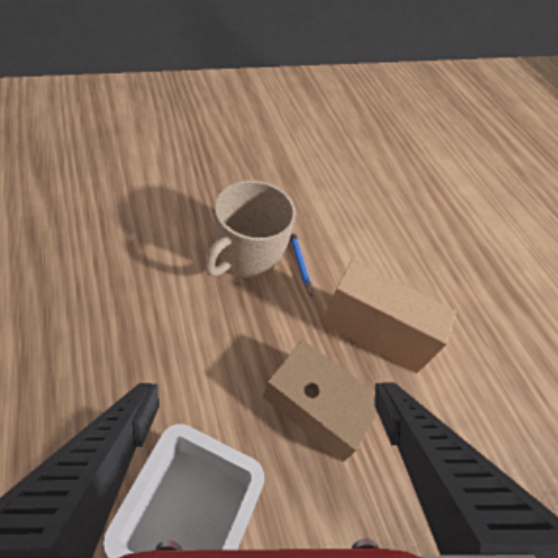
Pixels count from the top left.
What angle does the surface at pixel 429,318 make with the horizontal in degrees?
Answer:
0
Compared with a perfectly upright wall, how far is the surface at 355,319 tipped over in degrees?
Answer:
0
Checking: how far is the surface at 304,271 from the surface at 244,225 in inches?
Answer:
3
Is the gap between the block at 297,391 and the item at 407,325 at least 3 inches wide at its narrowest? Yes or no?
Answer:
no
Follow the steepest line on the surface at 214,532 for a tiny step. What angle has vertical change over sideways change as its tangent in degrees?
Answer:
0
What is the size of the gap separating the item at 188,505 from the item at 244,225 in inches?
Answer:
6
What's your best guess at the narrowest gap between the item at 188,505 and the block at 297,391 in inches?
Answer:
2
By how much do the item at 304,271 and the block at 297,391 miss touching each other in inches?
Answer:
3
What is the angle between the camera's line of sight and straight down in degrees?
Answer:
35
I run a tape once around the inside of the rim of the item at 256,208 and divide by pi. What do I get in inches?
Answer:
3
